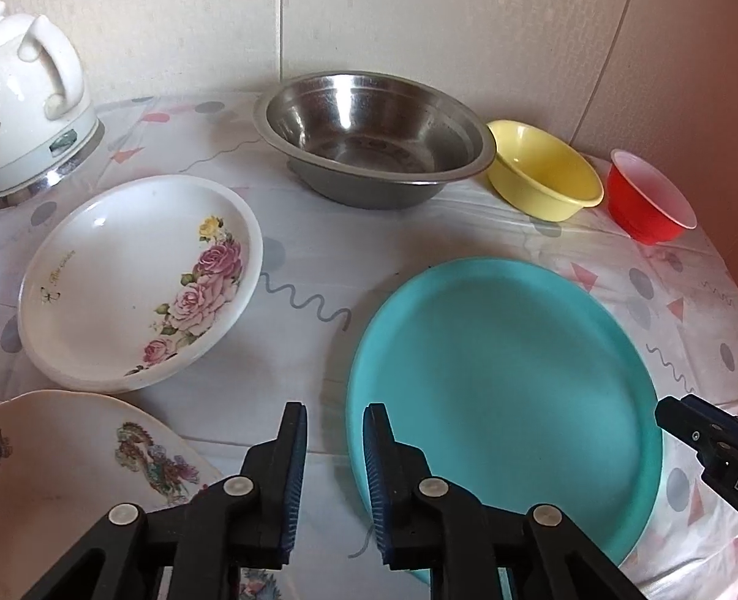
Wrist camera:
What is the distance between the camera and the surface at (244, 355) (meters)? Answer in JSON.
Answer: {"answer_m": 0.181}
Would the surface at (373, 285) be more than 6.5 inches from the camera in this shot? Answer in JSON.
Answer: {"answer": true}
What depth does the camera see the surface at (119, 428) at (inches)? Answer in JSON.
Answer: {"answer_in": 4.7}
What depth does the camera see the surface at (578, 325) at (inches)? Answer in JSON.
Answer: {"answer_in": 8.8}
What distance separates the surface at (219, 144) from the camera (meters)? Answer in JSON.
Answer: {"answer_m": 0.286}
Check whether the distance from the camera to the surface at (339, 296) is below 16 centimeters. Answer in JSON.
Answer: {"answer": false}
